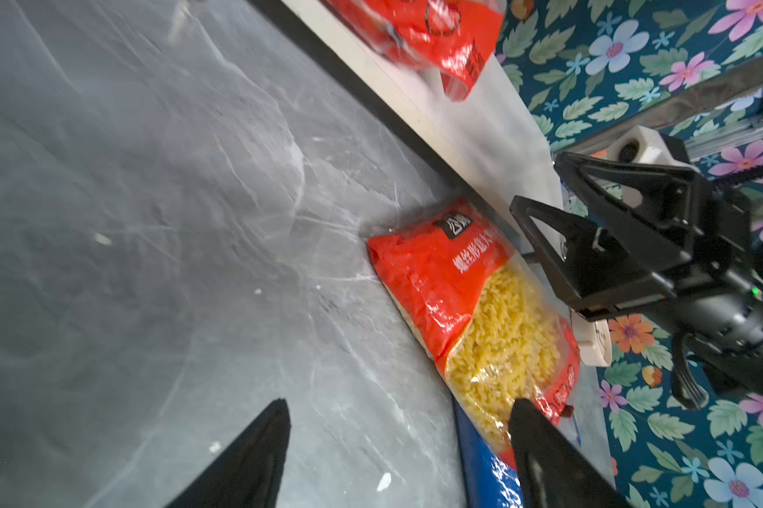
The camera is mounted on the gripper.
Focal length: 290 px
To line up with the gripper, the red short-pasta bag seen at (495, 335) should be shifted sideways, as seen in the image, to the left.
In image terms, the vertical direction the red spaghetti pack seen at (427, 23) must move to reach the red short-pasta bag seen at (495, 335) is down.
Direction to move the gripper sideways, away from the red spaghetti pack: left.
Along the camera's depth axis, the red short-pasta bag seen at (495, 335) relative to the red spaghetti pack is farther.
